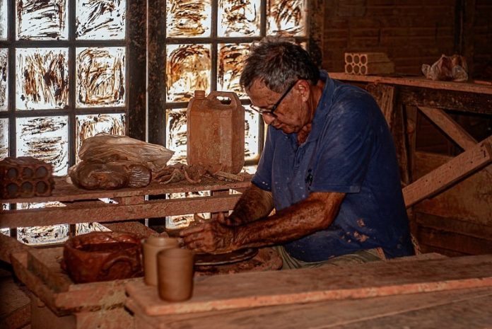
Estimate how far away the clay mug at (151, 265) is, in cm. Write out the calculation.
Endpoints: (174, 237), (146, 284)
True span ≈ 20.2 cm
Span in pixels = sqrt((174 - 146)^2 + (284 - 237)^2) = 55 px
Focal length ≈ 830 px
Depth = focal length * true span / span in pixels = 830 * 20.2 / 55 = 304.8 cm
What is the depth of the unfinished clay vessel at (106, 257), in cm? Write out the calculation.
Endpoints: (61, 260), (142, 254)
True span ≈ 34.1 cm
Span in pixels = sqrt((142 - 61)^2 + (260 - 254)^2) = 81 px
Depth = focal length * true span / span in pixels = 830 * 34.1 / 81 = 349.4 cm
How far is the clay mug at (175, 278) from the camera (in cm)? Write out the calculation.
Endpoints: (175, 247), (175, 302)
True span ≈ 18.5 cm
Span in pixels = 302 - 247 = 55 px
Depth = focal length * true span / span in pixels = 830 * 18.5 / 55 = 279.2 cm
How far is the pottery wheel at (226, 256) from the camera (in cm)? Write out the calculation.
Endpoints: (194, 261), (256, 254)
True span ≈ 28.6 cm
Span in pixels = sqrt((256 - 194)^2 + (261 - 254)^2) = 62 px
Depth = focal length * true span / span in pixels = 830 * 28.6 / 62 = 382.9 cm
